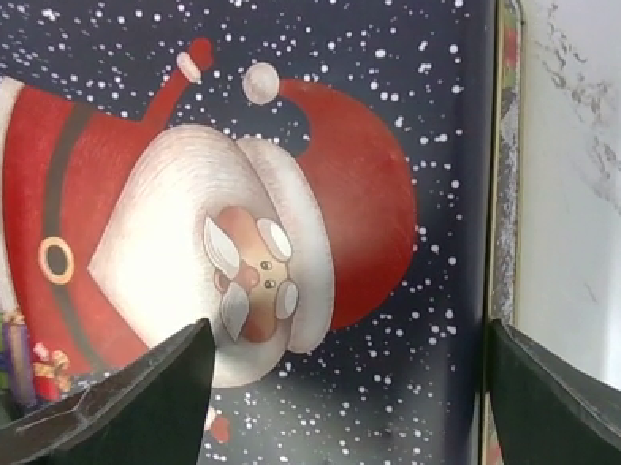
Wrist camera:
Estimate the distance between the camera and the point at column 76, row 160.
16.6 centimetres
How far back from the lens is the point at column 197, row 445?
13.6 centimetres
Depth reading at the point at column 400, row 391?
13.5 centimetres
At what distance from the camera does the point at column 138, row 249 appear?
16.3 centimetres
distance from camera to the point at column 301, row 445?
14.9 centimetres
How far is the point at column 76, row 160 away from the point at column 400, row 391?
10.2 centimetres
At what distance from the camera does the point at column 186, row 19 appear?
14.5 centimetres
